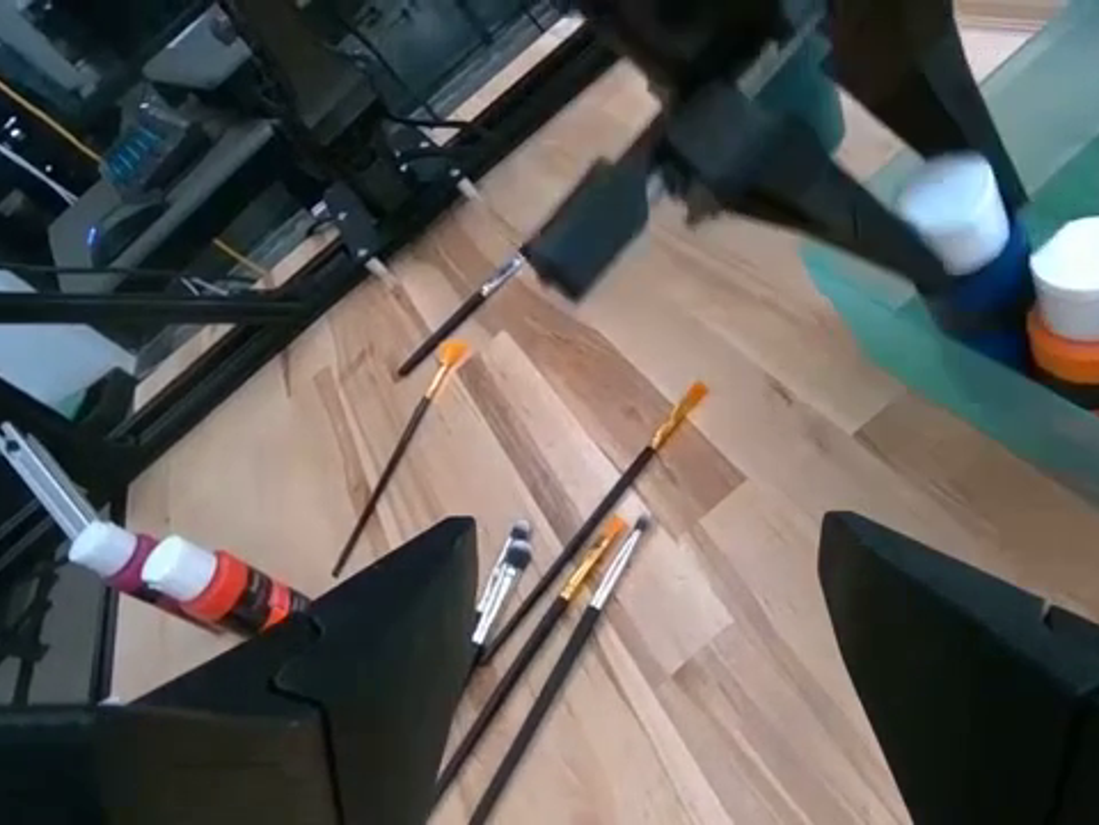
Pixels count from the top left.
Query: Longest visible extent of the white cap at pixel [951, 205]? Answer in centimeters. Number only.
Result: 3.3
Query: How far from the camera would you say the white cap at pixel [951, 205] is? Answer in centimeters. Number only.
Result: 20.4
